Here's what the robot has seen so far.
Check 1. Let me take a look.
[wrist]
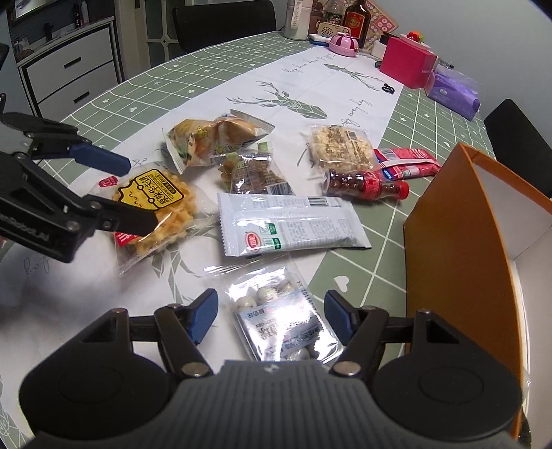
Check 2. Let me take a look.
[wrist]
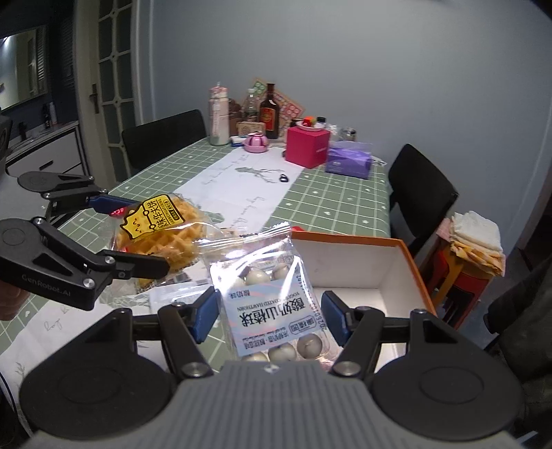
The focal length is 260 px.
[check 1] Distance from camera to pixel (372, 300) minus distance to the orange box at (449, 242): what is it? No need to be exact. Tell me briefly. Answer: By about 4 cm.
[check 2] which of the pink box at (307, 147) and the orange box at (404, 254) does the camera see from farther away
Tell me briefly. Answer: The pink box is the farther one.
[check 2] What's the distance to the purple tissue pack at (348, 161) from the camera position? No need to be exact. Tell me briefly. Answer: About 79 cm.
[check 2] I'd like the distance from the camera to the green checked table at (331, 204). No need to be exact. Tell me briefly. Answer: It's about 66 cm away.
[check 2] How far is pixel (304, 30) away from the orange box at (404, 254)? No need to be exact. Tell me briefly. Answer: About 99 cm.
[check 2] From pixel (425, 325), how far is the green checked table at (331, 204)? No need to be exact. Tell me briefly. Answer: It comes to 61 cm.
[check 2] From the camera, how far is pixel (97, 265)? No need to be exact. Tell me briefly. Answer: I'd estimate 13 cm.
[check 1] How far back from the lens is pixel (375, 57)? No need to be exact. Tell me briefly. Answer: Maybe 69 cm.
